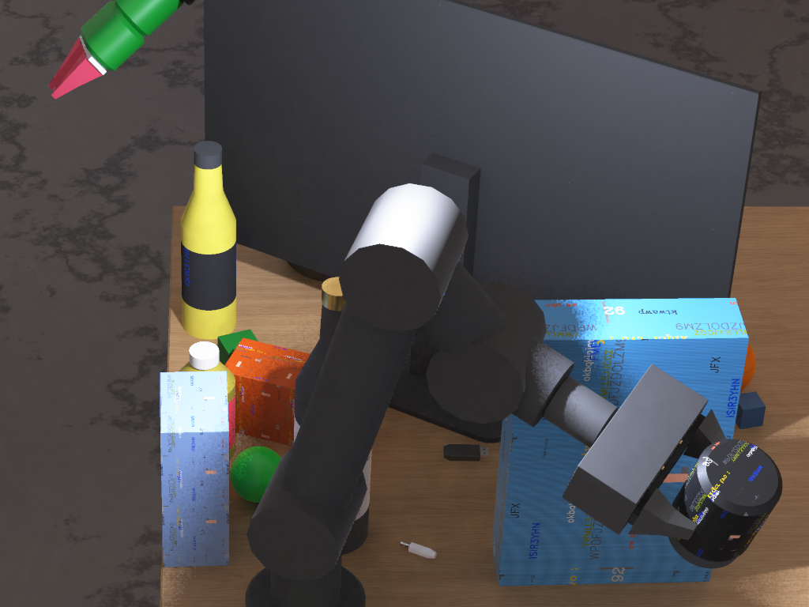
Does the ball @ x=253, y=472 lie beyond 460 centimetres of the camera? Format: JSON
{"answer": false}
Give the depth of the plug @ x=419, y=549 relative to the camera. In centimetres, please. Format: JSON
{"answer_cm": 232}
Taking the bottle @ x=208, y=250 as the closer one, how much farther is pixel x=730, y=72 in centimetres? Format: JSON
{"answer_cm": 248}
Work out how far the plug @ x=419, y=549 is from the ball @ x=253, y=472. In centimetres, please. Format: JSON
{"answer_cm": 18}
